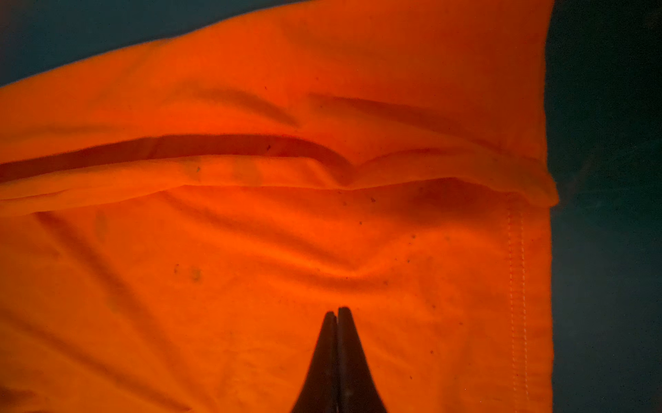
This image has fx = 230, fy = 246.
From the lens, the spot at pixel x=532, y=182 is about 12 centimetres away.
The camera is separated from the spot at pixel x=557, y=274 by 13 centimetres.
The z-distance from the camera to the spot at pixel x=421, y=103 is 12 centimetres.
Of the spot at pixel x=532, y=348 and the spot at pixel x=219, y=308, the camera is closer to the spot at pixel x=532, y=348.
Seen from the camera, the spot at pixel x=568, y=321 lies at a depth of 13 centimetres.
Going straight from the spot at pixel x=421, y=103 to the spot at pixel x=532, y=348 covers 15 centimetres.
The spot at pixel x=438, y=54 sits 12 centimetres from the camera.
